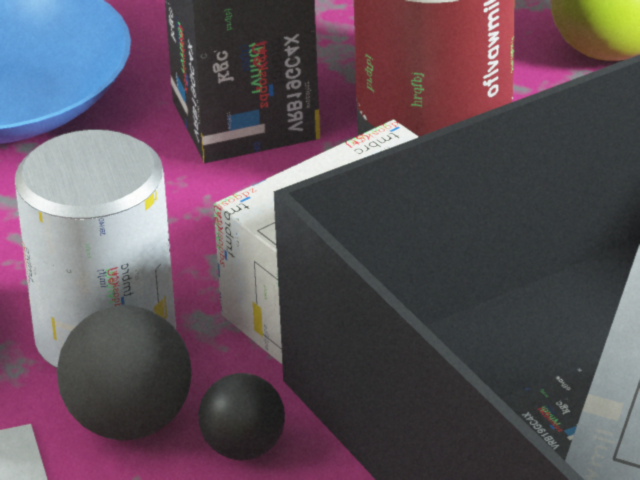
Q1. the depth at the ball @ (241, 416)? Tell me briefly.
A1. Around 126 centimeters.

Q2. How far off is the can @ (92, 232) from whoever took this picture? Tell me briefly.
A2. I'd estimate 128 centimeters.

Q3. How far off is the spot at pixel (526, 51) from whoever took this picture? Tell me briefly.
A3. 158 centimeters, roughly.

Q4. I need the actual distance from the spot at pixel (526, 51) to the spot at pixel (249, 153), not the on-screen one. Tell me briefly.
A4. I'd say 19 centimeters.

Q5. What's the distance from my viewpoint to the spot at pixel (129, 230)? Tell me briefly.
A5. 129 centimeters from the camera.

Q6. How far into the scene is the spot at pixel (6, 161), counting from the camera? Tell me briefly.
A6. Depth: 150 centimeters.

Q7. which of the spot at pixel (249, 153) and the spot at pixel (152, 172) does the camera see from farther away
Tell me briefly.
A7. I think the spot at pixel (249, 153).

